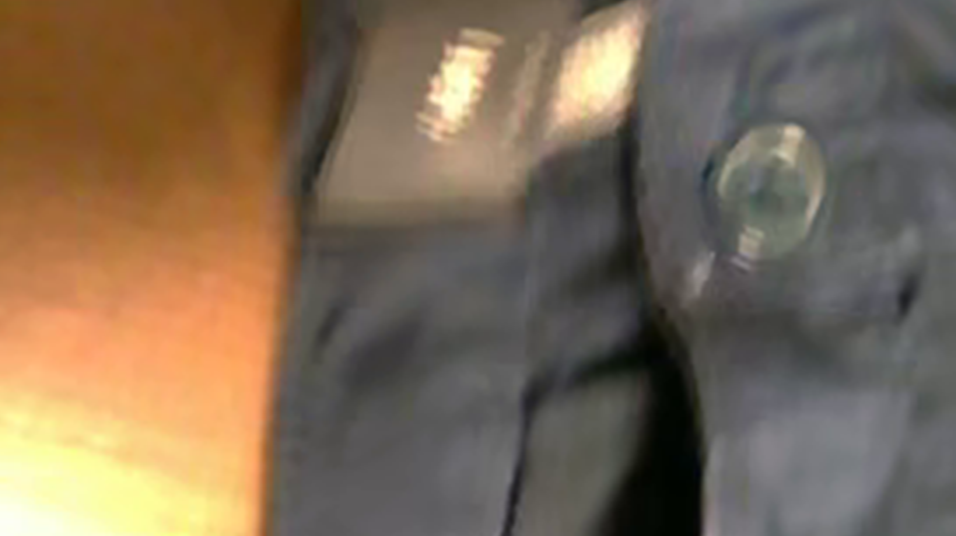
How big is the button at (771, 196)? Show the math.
Real size ≈ 2.2 cm
Edge pixels: (755, 126), (784, 252)
Size in pixels = √((784 - 755)² + (252 - 126)²) = 129 px
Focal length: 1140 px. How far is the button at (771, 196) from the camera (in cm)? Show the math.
Distance = focal length · real size / size in pixels = 1140 · 2.2 / 129 = 19.4 cm
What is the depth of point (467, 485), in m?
0.184
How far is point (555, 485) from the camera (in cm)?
18.9
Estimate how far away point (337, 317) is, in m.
0.172
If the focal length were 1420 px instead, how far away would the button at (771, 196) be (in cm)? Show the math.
Distance = focal length · real size / size in pixels = 1420 · 2.2 / 129 = 24.2 cm
